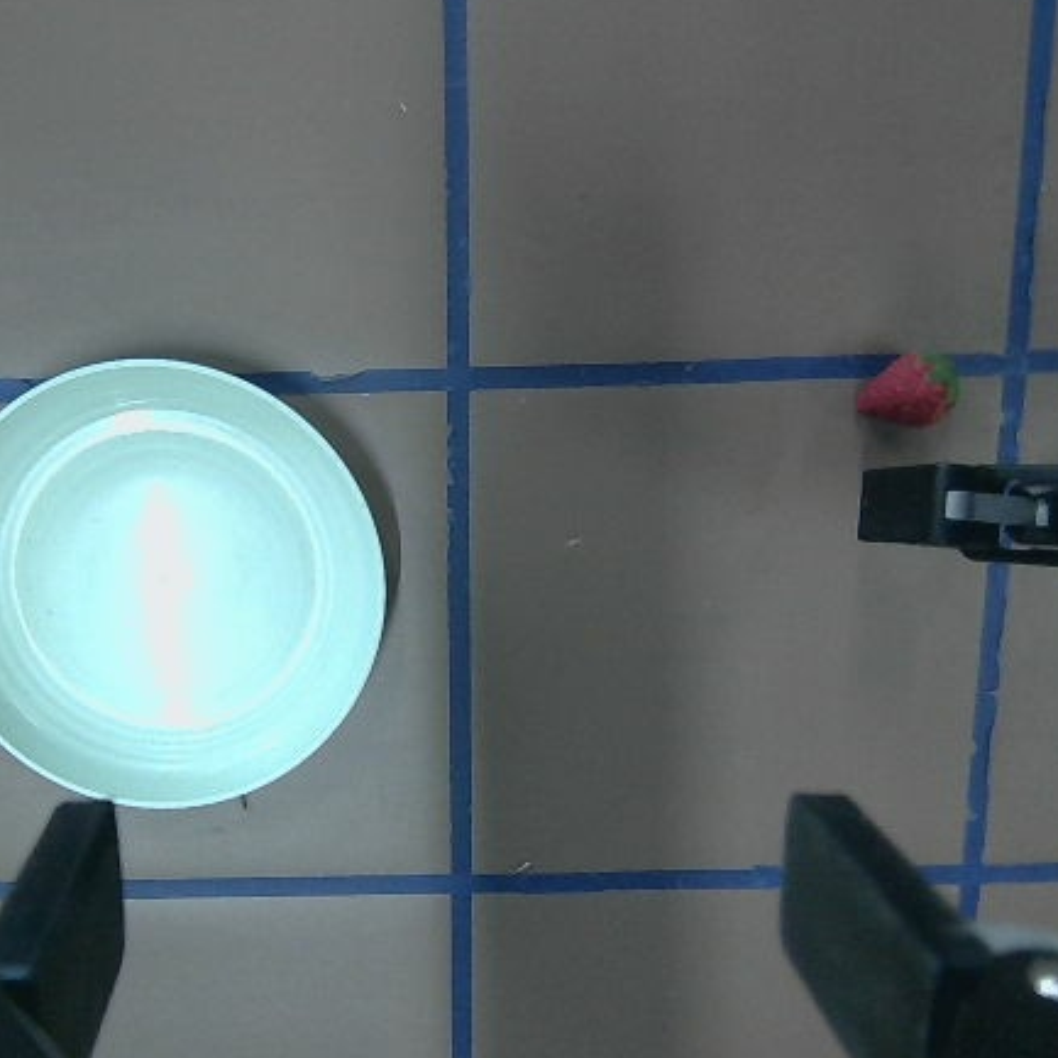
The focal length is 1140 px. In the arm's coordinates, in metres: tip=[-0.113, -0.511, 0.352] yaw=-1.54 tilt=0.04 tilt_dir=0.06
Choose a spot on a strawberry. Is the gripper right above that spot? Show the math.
Strawberry: at (912, 392)
Where the gripper would land: (415, 501)
Error right in the picture ≈ 0.203 m
Error up in the picture ≈ 0.045 m
Picture right, in the arm's axes = (cos(yaw), sin(yaw)) = (cos(-1.54), sin(-1.54)) = (0.031, -1.000)
Picture up, in the arm's axes = (-sin(yaw), cos(yaw)) = (1.000, 0.031)
Move = error right · picture right + error up · picture up = 0.203 · (0.031, -1.000) + 0.045 · (1.000, 0.031) = (0.051, -0.202) m
New position = tip + move = (-0.113, -0.511) + (0.051, -0.202) = (-0.062, -0.713) m
Distance to move = √(0.051² + (-0.202)²) = 0.208 m
Lined up (within 0.02 m)? 0.208 ≥ 0.02, so no
